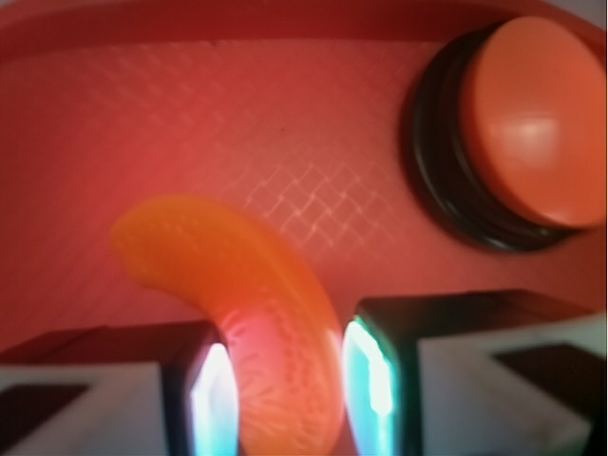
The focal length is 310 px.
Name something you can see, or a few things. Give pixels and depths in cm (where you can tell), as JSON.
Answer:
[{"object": "orange button", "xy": [536, 119], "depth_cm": 8.5}, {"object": "orange slice", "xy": [248, 304]}]

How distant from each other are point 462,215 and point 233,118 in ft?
0.285

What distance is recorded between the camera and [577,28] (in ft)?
0.354

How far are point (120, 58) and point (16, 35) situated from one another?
0.039 meters

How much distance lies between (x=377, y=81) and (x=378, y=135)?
2.1cm

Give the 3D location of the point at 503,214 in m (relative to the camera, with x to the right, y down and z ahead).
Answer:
(0.067, -0.006, 0.094)

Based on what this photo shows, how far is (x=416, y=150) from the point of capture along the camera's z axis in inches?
4.13

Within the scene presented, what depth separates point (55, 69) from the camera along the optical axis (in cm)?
10.9

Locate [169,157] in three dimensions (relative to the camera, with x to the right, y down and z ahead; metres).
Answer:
(-0.043, -0.027, 0.112)

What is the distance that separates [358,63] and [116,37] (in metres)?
0.090

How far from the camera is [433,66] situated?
104 millimetres

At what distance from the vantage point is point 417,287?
0.118 m

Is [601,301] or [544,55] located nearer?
[544,55]

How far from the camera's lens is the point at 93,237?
11.1 cm

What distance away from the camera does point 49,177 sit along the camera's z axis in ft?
0.359

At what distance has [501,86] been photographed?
8.5 centimetres

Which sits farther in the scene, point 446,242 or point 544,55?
point 446,242
